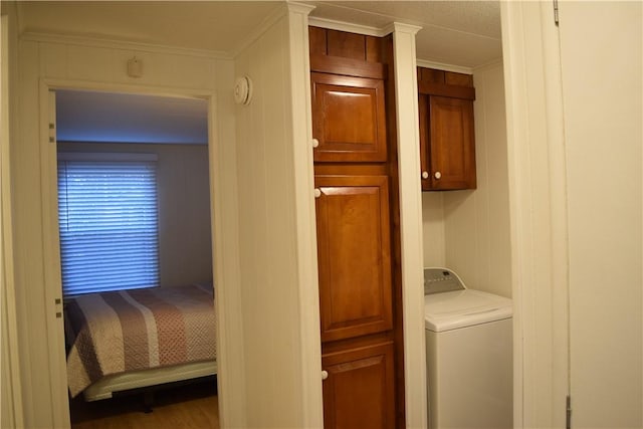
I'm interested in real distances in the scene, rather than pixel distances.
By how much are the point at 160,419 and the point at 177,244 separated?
296cm

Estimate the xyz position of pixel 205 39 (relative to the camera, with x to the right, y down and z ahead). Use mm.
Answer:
(-587, -885, 2496)

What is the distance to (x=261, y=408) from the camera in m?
2.57

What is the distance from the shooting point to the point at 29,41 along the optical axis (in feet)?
7.64

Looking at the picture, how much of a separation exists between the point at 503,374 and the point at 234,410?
1497 mm

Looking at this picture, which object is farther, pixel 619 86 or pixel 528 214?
pixel 528 214

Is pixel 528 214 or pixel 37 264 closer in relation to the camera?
pixel 528 214

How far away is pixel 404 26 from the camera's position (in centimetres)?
231

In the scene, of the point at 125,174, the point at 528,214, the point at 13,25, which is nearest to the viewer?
the point at 528,214

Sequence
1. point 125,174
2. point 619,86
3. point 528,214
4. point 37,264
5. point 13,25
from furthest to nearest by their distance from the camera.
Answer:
point 125,174
point 37,264
point 13,25
point 528,214
point 619,86

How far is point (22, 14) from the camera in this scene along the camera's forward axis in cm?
210

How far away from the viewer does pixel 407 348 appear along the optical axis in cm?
236

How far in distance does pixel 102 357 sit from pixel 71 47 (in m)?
2.14

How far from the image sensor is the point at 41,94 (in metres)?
2.37

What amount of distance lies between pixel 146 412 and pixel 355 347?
2.20m

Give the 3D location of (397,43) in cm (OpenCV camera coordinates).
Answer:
(36, -80, 231)

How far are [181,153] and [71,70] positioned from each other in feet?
12.7

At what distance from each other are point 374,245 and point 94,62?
166 cm

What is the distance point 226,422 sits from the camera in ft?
9.09

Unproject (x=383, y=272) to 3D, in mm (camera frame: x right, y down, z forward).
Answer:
(296, 279, 2359)

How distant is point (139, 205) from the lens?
6.07m

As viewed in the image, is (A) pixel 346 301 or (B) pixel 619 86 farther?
(A) pixel 346 301

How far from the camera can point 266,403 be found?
2.50 meters
